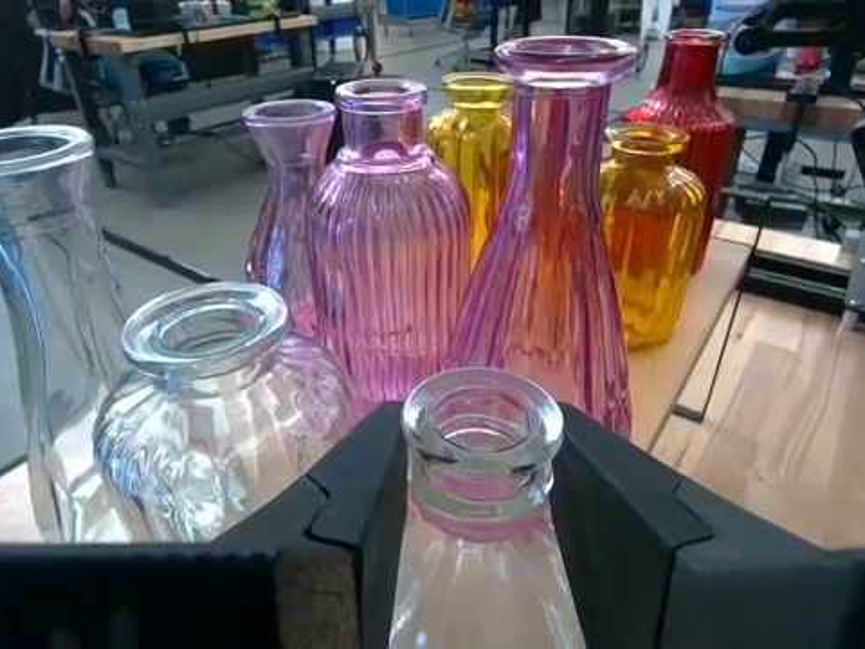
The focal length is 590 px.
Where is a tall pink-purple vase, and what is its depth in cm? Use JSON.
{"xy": [388, 208], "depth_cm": 18.6}
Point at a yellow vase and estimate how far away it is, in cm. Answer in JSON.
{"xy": [653, 191], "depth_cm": 24.4}
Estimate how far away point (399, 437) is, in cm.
8.9
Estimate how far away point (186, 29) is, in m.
3.092
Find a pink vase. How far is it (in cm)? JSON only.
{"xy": [289, 125], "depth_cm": 22.7}
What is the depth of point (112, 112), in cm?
334.2
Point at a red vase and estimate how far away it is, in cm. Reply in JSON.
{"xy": [682, 105], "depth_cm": 29.8}
